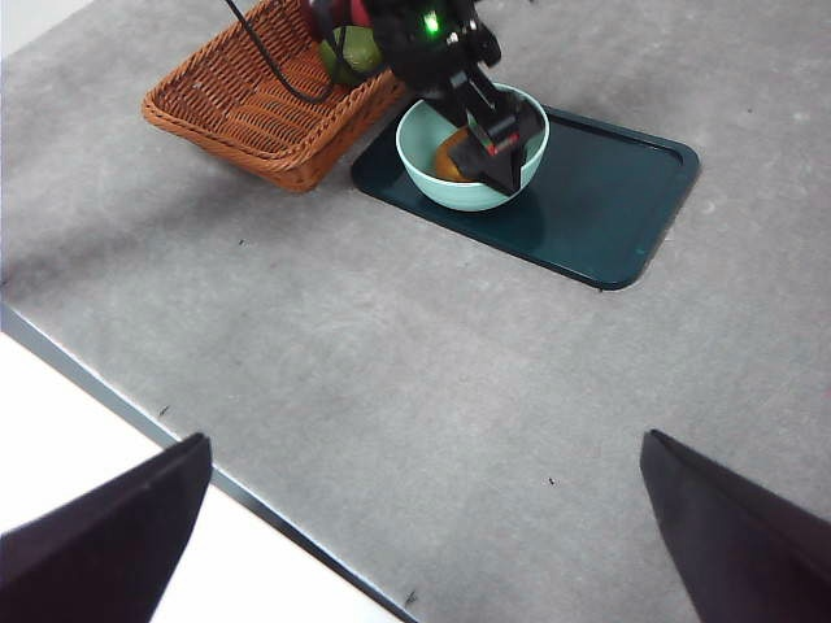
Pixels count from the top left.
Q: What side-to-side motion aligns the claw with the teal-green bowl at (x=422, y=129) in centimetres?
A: My estimate is 0.3 centimetres left.
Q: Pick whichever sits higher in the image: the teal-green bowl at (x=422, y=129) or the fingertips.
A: The teal-green bowl at (x=422, y=129) is higher in the image.
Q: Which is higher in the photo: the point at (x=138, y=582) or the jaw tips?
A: The jaw tips are higher in the photo.
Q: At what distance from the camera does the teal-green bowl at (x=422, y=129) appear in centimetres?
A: 48.8 centimetres.
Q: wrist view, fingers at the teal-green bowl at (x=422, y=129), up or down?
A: Nudge it up.
